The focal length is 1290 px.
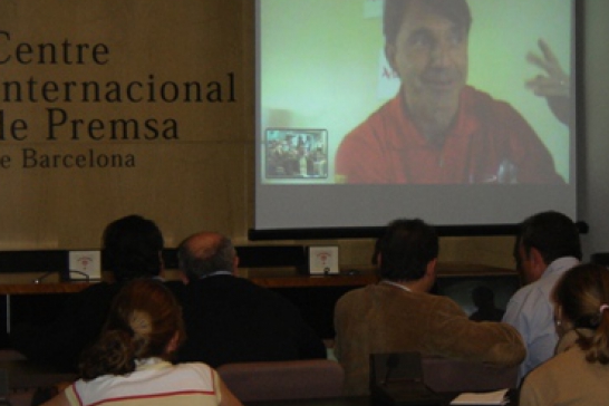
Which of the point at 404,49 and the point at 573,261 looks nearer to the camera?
the point at 573,261

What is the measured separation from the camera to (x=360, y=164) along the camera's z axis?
789cm

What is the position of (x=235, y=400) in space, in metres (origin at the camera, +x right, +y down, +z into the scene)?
(-0.17, 0.48, 3.16)

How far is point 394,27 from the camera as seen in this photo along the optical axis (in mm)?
7905

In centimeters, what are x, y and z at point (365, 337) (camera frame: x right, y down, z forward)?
(20, 43, 417)

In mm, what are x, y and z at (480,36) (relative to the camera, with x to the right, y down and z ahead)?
(1096, -1040, 8021)

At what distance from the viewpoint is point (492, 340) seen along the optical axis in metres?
3.98

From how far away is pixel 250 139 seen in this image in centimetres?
798

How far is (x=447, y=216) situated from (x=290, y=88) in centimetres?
128

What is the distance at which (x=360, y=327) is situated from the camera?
4193 millimetres

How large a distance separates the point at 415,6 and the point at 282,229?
1.60m

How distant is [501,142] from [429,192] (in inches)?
22.2

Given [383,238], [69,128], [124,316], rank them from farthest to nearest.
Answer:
1. [69,128]
2. [383,238]
3. [124,316]

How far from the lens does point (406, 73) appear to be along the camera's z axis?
795cm

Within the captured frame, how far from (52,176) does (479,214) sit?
263 centimetres

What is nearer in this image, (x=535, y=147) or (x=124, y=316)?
(x=124, y=316)

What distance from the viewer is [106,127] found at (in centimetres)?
770

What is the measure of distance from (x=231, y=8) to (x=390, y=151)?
131 cm

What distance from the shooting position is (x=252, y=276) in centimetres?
775

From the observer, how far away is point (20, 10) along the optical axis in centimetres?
753

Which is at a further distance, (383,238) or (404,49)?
(404,49)

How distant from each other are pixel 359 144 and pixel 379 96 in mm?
319

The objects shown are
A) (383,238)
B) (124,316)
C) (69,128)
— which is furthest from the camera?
(69,128)
